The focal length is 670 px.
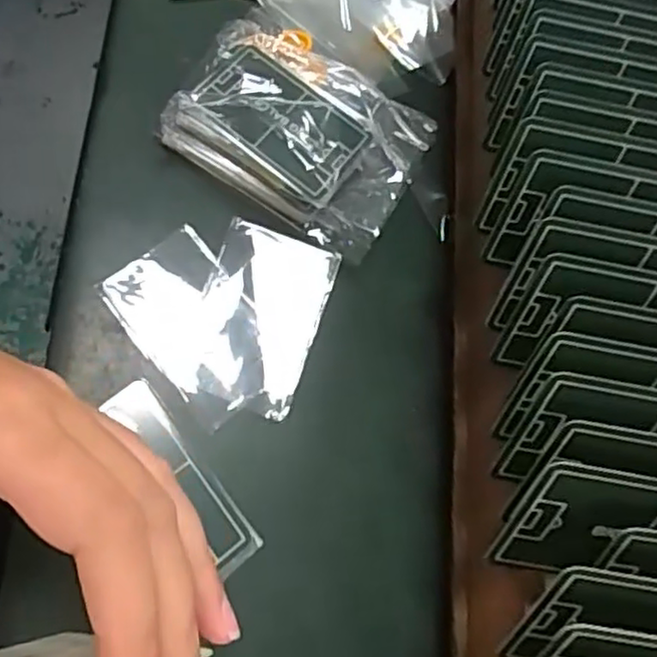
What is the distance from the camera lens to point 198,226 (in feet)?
1.08

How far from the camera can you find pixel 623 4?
29.7 centimetres

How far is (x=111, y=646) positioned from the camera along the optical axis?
0.513 ft

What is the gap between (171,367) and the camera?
0.31 meters

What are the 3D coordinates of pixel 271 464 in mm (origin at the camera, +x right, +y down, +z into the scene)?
(-29, 58, 313)

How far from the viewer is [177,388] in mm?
308

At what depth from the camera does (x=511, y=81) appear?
0.957ft

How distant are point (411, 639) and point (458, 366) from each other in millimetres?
114

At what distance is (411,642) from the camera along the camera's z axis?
0.30 meters

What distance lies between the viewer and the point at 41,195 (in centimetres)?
107.0

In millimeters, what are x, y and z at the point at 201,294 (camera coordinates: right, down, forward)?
(-64, -18, 322)

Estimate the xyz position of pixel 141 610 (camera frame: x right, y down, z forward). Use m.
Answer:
(-0.045, 0.063, 0.159)

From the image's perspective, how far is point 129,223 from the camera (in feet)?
1.06
